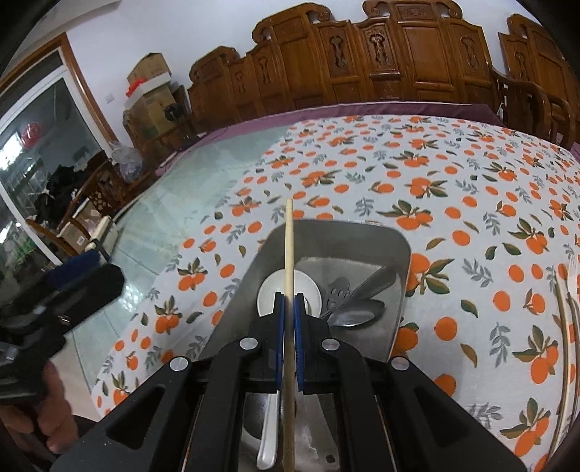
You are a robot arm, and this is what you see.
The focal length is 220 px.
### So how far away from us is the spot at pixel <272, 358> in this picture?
I'd estimate 7.3 cm.

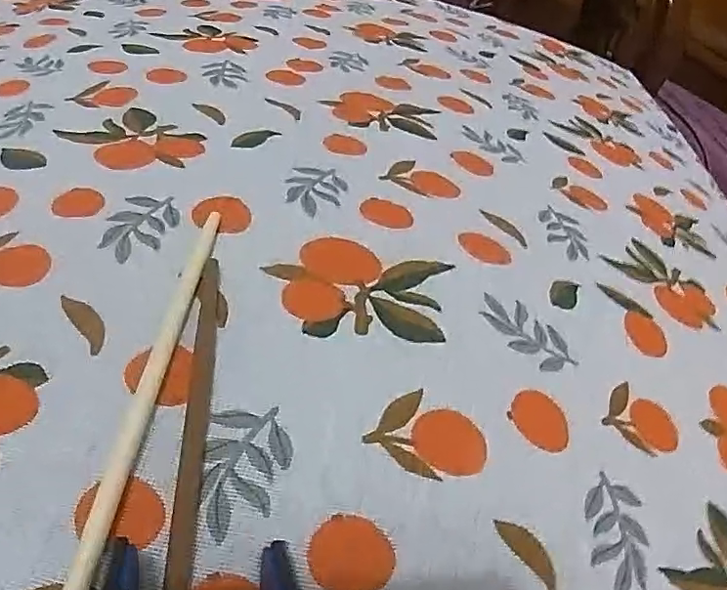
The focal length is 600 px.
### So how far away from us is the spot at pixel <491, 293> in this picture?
I'd estimate 21.1 cm.

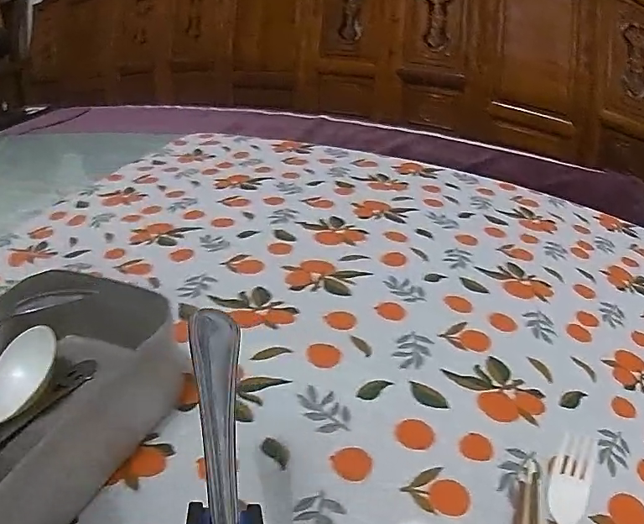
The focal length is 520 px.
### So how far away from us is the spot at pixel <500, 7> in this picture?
I'd estimate 109.8 cm.

